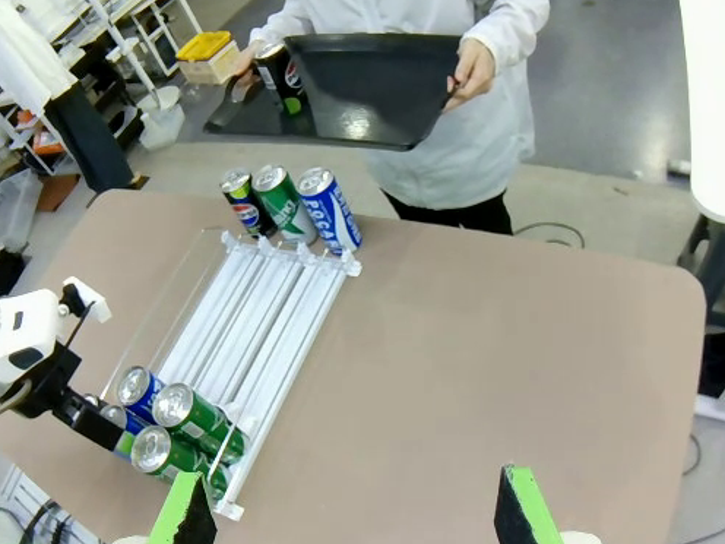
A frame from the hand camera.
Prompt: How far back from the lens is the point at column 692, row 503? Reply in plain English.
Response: 115.9 cm, roughly.

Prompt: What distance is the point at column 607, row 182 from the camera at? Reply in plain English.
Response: Looks like 186.1 cm.

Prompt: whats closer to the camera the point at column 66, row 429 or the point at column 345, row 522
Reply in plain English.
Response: Should be the point at column 345, row 522.

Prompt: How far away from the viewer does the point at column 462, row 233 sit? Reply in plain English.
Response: Depth: 72.9 cm.

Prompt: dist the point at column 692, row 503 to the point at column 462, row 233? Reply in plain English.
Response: Just about 111.3 cm.

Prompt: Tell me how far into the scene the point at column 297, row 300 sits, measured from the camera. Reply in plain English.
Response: It's roughly 73.6 cm from the lens.

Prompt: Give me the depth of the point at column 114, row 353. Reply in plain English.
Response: About 79.6 cm.

